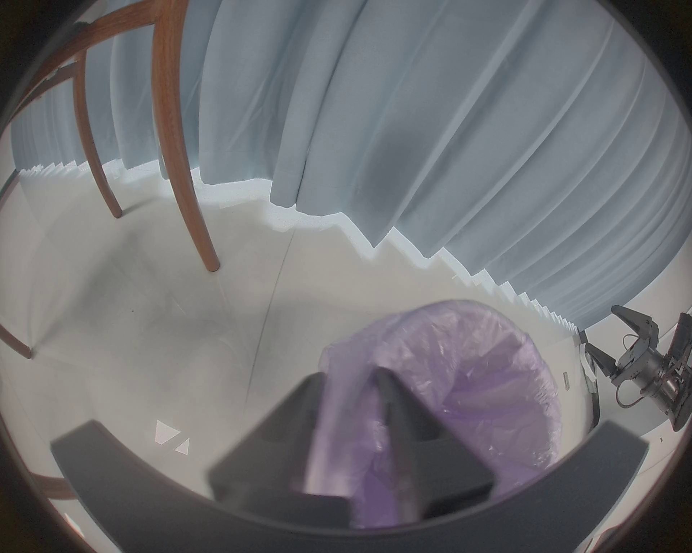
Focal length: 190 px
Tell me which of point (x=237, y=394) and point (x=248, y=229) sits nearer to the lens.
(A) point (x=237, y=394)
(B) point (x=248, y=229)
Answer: (A) point (x=237, y=394)
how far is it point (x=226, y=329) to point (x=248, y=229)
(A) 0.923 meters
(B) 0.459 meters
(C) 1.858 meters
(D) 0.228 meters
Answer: (D) 0.228 meters
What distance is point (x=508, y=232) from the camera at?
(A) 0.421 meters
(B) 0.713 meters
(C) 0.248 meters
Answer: (A) 0.421 meters
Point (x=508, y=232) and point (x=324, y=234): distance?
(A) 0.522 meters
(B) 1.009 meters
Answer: (A) 0.522 meters
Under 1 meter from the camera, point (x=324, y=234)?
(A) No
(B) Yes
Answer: (B) Yes
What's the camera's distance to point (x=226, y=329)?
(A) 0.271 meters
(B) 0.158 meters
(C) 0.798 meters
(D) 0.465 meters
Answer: (A) 0.271 meters
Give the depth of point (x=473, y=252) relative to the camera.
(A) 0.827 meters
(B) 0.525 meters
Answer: (B) 0.525 meters
